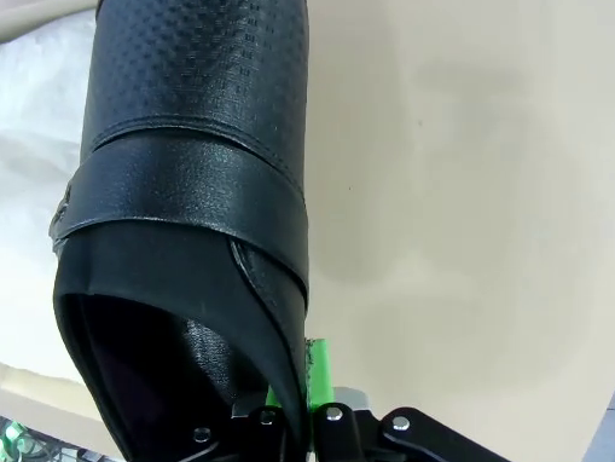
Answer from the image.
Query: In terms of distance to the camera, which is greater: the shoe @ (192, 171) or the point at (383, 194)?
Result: the point at (383, 194)
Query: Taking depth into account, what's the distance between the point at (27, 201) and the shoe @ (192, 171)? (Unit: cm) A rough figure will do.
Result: approx. 31 centimeters
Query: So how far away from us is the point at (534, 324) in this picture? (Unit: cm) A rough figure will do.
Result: approx. 38 centimeters
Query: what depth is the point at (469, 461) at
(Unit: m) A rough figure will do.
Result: approx. 0.08 meters
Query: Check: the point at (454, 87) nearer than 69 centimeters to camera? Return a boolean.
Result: true
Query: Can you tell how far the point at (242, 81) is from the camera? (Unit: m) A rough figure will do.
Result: approx. 0.10 meters
